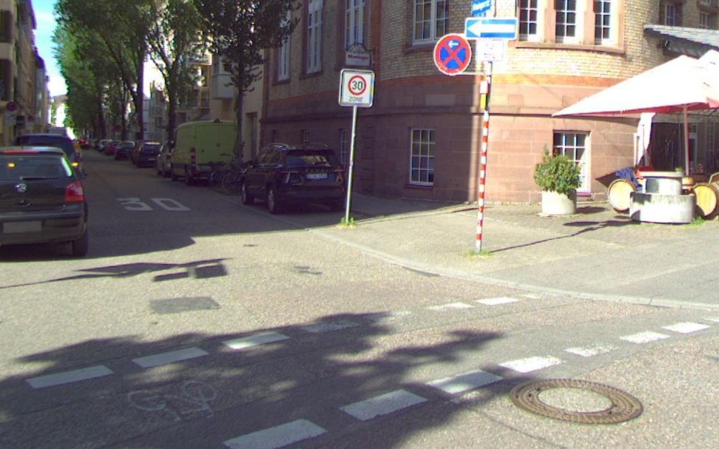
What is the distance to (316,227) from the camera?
46.3ft

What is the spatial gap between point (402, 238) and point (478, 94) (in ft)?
22.8

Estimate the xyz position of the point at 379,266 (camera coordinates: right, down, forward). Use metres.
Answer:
(0.28, 0.51, 9.48)

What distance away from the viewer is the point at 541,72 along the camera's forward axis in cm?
1767

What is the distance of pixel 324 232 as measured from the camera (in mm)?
13371

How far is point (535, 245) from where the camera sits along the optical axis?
11313 millimetres

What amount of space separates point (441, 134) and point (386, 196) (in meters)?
2.65

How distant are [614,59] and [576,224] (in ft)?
21.0

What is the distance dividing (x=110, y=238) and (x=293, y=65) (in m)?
18.9

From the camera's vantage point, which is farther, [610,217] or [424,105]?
[424,105]

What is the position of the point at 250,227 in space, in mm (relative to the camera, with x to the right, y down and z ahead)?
(-2014, 40, 13878)

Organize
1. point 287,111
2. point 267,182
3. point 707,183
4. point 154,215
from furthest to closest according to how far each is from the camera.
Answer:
1. point 287,111
2. point 267,182
3. point 154,215
4. point 707,183

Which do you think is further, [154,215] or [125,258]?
[154,215]

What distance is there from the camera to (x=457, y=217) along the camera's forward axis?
1505 cm

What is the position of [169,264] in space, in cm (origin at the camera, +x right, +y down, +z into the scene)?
(-238, 47, 943)

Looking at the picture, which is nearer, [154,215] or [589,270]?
[589,270]

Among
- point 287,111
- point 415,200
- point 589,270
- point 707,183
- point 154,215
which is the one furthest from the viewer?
point 287,111

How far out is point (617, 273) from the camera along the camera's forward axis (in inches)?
365

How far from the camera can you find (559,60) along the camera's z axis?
17.6 m

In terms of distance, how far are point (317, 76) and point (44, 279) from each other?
1936 centimetres

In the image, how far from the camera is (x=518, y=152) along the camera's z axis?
17879 mm

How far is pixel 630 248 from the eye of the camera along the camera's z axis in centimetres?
1105

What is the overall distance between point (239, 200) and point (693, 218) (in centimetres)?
1157
